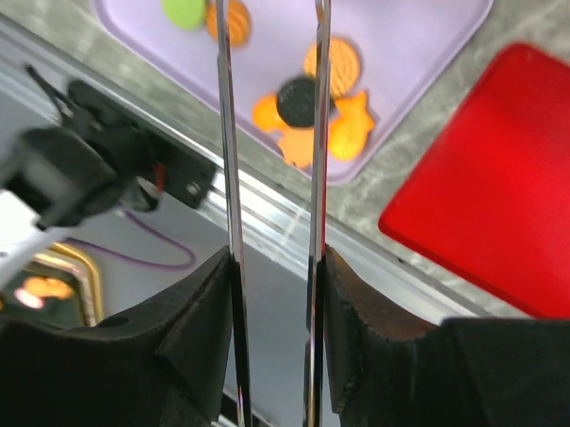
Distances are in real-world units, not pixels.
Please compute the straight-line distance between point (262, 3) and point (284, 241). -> 9.7 in
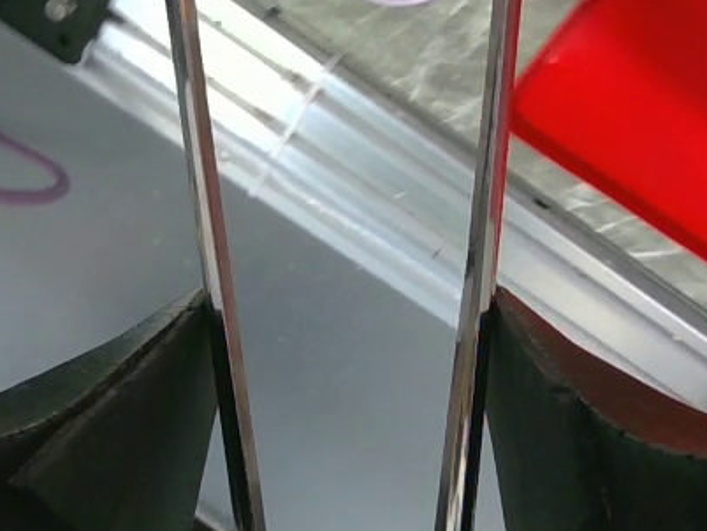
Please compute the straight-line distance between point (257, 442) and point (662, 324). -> 11.7 in
